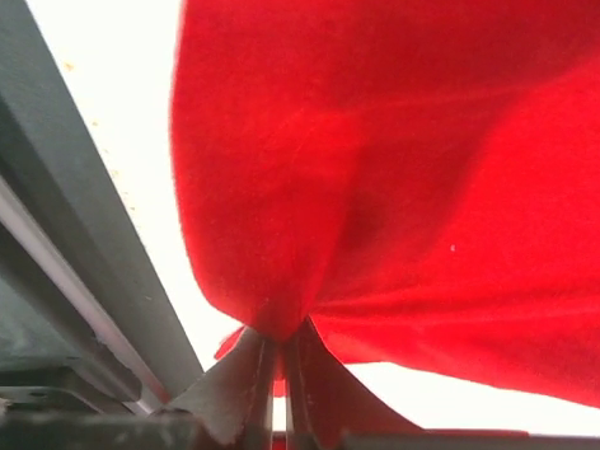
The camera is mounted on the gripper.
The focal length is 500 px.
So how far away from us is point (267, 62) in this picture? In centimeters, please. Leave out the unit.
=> 9.0
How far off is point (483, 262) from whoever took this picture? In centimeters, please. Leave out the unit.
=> 13.9
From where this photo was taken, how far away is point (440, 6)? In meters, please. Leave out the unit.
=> 0.081
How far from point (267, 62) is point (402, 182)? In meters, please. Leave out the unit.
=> 0.047
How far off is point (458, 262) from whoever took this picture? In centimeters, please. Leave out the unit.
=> 13.9
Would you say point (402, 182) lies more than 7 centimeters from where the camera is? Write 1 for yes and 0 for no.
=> 1
